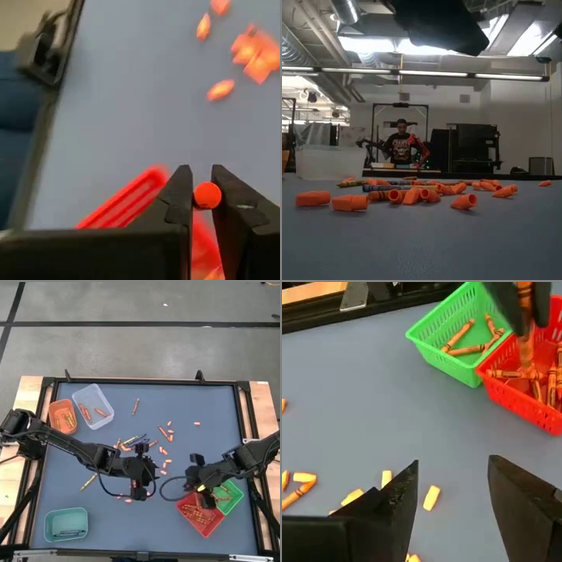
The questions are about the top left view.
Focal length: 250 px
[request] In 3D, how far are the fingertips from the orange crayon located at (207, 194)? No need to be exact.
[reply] The fingertips are 3cm from the orange crayon located at (207, 194).
